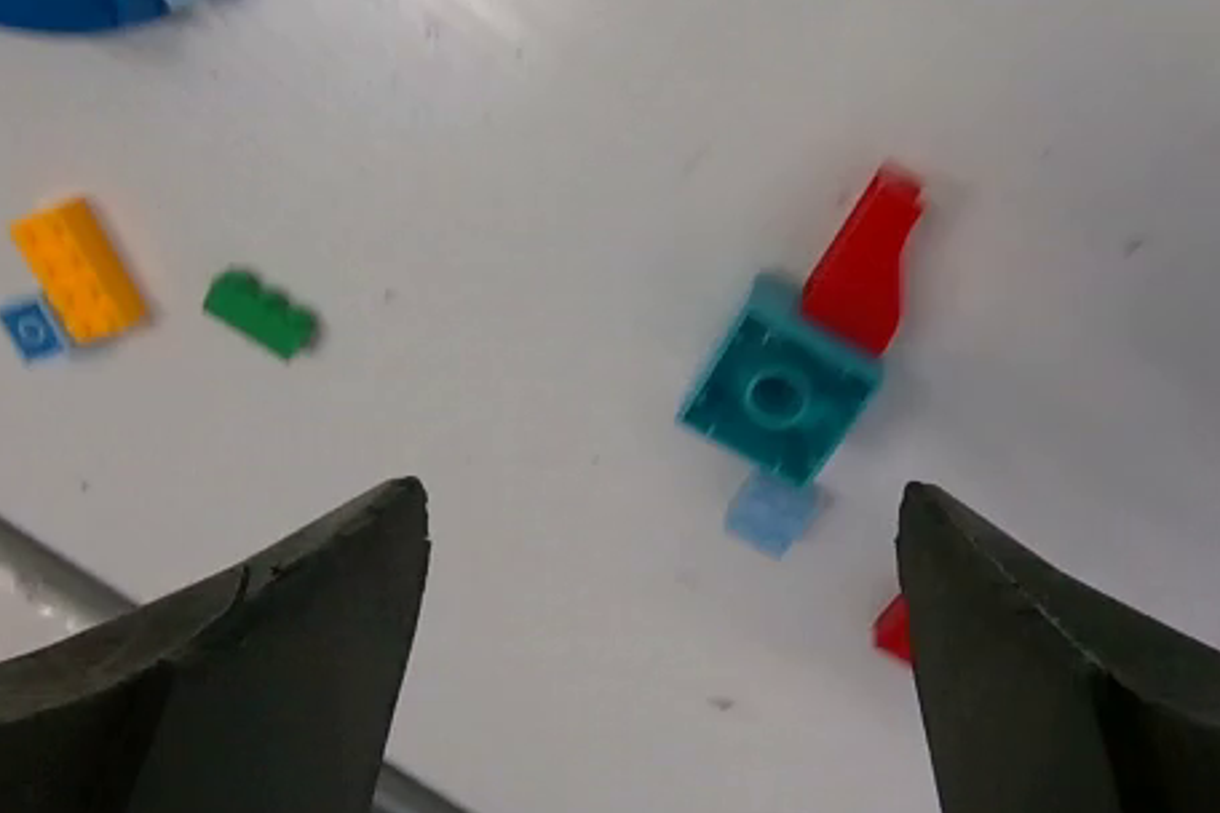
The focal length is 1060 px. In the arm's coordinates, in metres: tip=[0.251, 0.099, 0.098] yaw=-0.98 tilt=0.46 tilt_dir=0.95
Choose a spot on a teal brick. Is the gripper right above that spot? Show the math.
Teal brick: pixel (779, 381)
Spot straight below the gripper: (731, 321)
Gap right in the image ≈ 0.011 m
Gap up in the image ≈ -0.013 m
Image right, in the arm's axes = (cos(yaw), sin(yaw)) = (cos(-0.98), sin(-0.98)) = (0.557, -0.830)
Image up, in the arm's axes = (-sin(yaw), cos(yaw)) = (0.830, 0.557)
Move = gap right × image right + gap up × image up = 0.011 × (0.557, -0.830) + (-0.013) × (0.830, 0.557) = (-0.005, -0.016) m
Goal = tip + move = (0.251, 0.099) + (-0.005, -0.016) = (0.246, 0.083) m
Length of the move = √((-0.005)² + (-0.016)²) = 0.017 m
Lined up (within 0.02 m)? 0.017 < 0.02, so yes
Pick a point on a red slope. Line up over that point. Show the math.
Red slope: pixel (865, 252)
Spot straight below the gripper: (731, 321)
Gap right in the image ≈ 0.025 m
Gap up in the image ≈ 0.014 m
Image right, in the arm's axes = (cos(yaw), sin(yaw)) = (cos(-0.98), sin(-0.98)) = (0.557, -0.830)
Image up, in the arm's axes = (-sin(yaw), cos(yaw)) = (0.830, 0.557)
Move = gap right × image right + gap up × image up = 0.025 × (0.557, -0.830) + 0.014 × (0.830, 0.557) = (0.026, -0.013) m
Goal = tip + move = (0.251, 0.099) + (0.026, -0.013) = (0.277, 0.086) m
Length of the move = √(0.026² + (-0.013)²) = 0.029 m
Already lined up (within 0.02 m)? 0.029 ≥ 0.02, so no
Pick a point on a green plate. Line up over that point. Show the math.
Green plate: pixel (260, 311)
Spot straight below the gripper: (731, 321)
Gap right in the image ≈ -0.113 m
Gap up in the image ≈ -0.011 m
Image right, in the arm's axes = (cos(yaw), sin(yaw)) = (cos(-0.98), sin(-0.98)) = (0.557, -0.830)
Image up, in the arm's axes = (-sin(yaw), cos(yaw)) = (0.830, 0.557)
Move = gap right × image right + gap up × image up = -0.113 × (0.557, -0.830) + (-0.011) × (0.830, 0.557) = (-0.072, 0.088) m
Goal = tip + move = (0.251, 0.099) + (-0.072, 0.088) = (0.179, 0.187) m
Length of the move = √((-0.072)² + 0.088²) = 0.114 m
Already lined up (within 0.02 m)? 0.114 ≥ 0.02, so no
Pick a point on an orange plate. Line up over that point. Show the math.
Orange plate: pixel (78, 263)
Spot straight below the gripper: (731, 321)
Gap right in the image ≈ -0.156 m
Gap up in the image ≈ 0.000 m
Image right, in the arm's axes = (cos(yaw), sin(yaw)) = (cos(-0.98), sin(-0.98)) = (0.557, -0.830)
Image up, in the arm's axes = (-sin(yaw), cos(yaw)) = (0.830, 0.557)
Move = gap right × image right + gap up × image up = -0.156 × (0.557, -0.830) + 0.000 × (0.830, 0.557) = (-0.087, 0.129) m
Goal = tip + move = (0.251, 0.099) + (-0.087, 0.129) = (0.164, 0.228) m
Length of the move = √((-0.087)² + 0.129²) = 0.156 m
Already lined up (within 0.02 m)? 0.156 ≥ 0.02, so no
